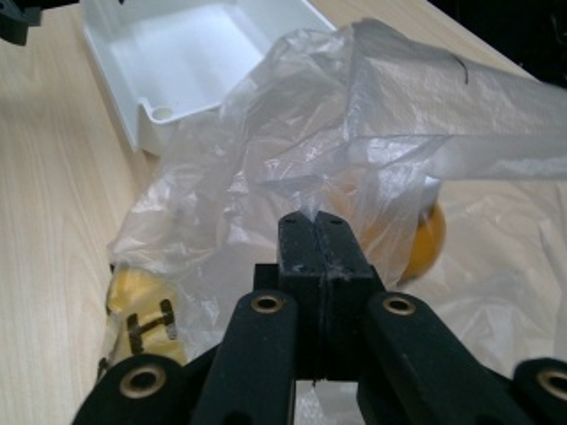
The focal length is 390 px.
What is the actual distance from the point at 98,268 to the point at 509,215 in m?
0.349

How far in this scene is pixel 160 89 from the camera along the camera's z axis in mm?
420

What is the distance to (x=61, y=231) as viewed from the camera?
12.34 inches

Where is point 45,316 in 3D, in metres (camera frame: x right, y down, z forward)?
(-0.173, 0.075, 0.273)

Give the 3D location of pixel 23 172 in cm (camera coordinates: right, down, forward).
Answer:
(-24.0, -3.7, 34.6)

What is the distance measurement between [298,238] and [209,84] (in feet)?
1.228

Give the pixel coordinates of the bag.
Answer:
(390, 133)

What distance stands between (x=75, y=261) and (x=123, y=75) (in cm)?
23.3

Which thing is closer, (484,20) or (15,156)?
(15,156)

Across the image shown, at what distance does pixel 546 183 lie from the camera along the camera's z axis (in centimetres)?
36.6

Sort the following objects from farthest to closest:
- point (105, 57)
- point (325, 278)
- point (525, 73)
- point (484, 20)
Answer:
1. point (484, 20)
2. point (525, 73)
3. point (105, 57)
4. point (325, 278)

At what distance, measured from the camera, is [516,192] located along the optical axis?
14.14 inches

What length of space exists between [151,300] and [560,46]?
1662mm

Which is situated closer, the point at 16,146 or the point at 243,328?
the point at 243,328

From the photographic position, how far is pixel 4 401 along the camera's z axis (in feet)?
0.789

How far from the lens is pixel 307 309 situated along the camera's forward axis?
7.8 cm

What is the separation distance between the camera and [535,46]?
1.356 m

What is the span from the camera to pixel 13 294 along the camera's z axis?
28.1 cm
